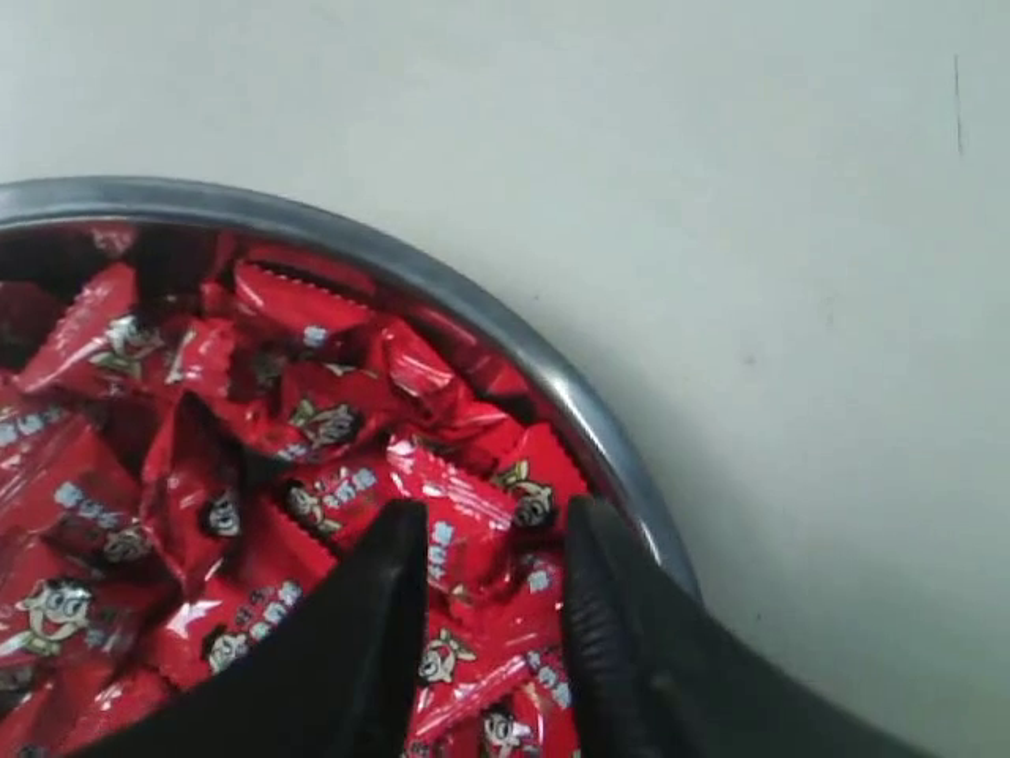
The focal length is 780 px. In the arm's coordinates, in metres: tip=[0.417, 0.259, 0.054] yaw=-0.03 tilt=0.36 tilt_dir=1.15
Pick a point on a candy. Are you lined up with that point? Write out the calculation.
Candy: at (475, 529)
Spot straight below the gripper: (469, 499)
Offset right in the image ≈ 0.001 m
Offset up in the image ≈ -0.006 m
Image right, in the arm's axes = (cos(yaw), sin(yaw)) = (cos(-0.03), sin(-0.03)) = (1.000, -0.030)
Image up, in the arm's axes = (-sin(yaw), cos(yaw)) = (0.030, 1.000)
Move = offset right × image right + offset up × image up = 0.001 × (1.000, -0.030) + (-0.006) × (0.030, 1.000) = (0.001, -0.006) m
Goal = tip + move = (0.417, 0.259) + (0.001, -0.006) = (0.418, 0.253) m
Length of the move = √(0.001² + (-0.006)²) = 0.006 m
Lined up (within 0.02 m)? 0.006 < 0.02, so yes
